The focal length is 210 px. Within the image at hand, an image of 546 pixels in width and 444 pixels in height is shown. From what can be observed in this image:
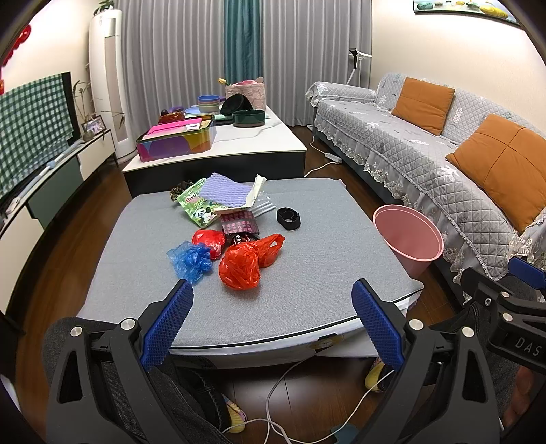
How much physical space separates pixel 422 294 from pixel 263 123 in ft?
3.138

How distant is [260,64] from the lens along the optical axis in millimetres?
1747

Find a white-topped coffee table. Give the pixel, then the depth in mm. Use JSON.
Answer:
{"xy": [246, 143], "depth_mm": 632}

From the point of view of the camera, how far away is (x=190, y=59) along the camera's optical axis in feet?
5.166

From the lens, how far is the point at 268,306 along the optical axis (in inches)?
12.92

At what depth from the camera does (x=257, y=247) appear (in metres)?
0.362

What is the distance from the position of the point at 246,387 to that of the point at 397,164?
1047mm

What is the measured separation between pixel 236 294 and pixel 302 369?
342 mm

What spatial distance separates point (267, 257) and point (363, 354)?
0.926 feet

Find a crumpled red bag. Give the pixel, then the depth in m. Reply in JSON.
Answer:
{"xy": [238, 268], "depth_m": 0.309}

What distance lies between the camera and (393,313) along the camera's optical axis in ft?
0.247

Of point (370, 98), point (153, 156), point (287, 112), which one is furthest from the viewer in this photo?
point (287, 112)

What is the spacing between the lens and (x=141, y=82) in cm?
157.3

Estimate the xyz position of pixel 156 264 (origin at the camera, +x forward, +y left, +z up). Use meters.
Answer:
(0.384, 0.244, -0.087)

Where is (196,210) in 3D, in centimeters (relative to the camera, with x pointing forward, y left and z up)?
(49.5, 19.0, 3.2)

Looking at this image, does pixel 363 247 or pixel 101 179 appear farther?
pixel 101 179

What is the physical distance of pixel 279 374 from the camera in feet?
1.525

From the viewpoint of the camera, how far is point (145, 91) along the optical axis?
1.650m

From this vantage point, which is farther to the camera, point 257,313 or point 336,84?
point 336,84

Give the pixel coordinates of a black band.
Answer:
(288,218)

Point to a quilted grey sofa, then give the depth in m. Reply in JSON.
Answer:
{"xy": [426, 146], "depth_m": 0.737}

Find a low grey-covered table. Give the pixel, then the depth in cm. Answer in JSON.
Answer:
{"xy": [307, 273], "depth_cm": 38.1}

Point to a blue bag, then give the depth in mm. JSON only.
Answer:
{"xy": [189, 257], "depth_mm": 360}
